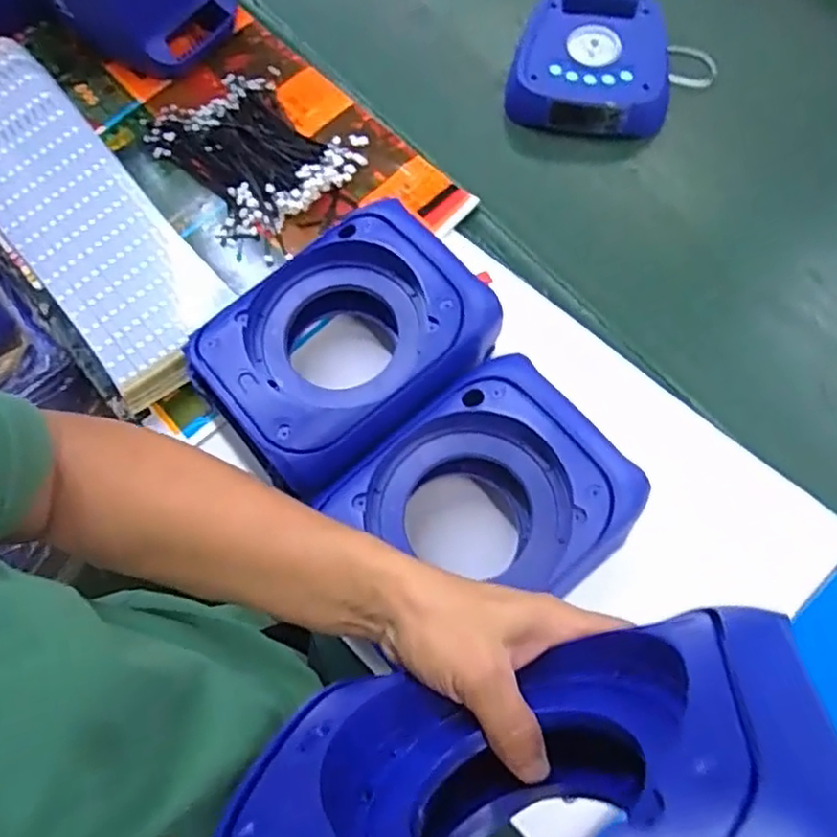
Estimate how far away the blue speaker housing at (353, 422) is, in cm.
57.6
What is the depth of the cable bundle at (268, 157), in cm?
69.4
